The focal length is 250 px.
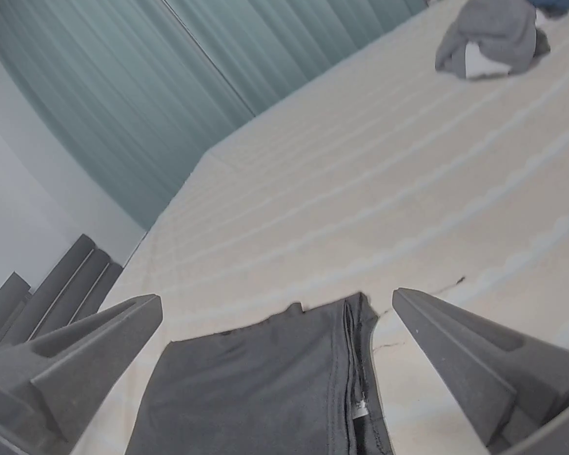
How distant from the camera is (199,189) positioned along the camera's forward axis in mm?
917

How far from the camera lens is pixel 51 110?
1514 mm

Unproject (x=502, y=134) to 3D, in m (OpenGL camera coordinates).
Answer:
(0.280, 0.101, -0.247)

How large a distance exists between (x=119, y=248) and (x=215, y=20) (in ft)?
6.661

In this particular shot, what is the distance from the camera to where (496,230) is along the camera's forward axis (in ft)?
0.660

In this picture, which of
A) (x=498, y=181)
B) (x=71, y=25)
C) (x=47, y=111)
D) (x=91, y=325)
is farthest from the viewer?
(x=47, y=111)

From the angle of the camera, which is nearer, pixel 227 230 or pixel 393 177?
pixel 393 177

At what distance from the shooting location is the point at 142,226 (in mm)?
2322

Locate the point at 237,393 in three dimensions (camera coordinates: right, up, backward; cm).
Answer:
(-4.6, -17.6, -24.6)

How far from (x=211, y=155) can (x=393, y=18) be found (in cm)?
132.7

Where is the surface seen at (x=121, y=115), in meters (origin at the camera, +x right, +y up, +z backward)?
(-1.229, 0.787, -1.543)

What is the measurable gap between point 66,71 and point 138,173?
3.429ft

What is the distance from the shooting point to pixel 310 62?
4.194ft

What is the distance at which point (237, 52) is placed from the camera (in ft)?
4.126

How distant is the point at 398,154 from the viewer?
0.359 metres

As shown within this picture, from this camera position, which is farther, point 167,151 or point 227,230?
point 167,151

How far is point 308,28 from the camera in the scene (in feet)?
3.764

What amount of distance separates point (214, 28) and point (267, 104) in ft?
1.911

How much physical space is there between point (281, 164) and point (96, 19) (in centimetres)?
179.5

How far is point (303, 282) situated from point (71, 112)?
2.370 metres

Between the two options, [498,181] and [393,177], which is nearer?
[498,181]

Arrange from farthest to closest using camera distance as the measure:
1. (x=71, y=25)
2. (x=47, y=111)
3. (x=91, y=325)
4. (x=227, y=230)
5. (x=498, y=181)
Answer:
(x=47, y=111) → (x=71, y=25) → (x=227, y=230) → (x=498, y=181) → (x=91, y=325)

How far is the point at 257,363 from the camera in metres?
0.262
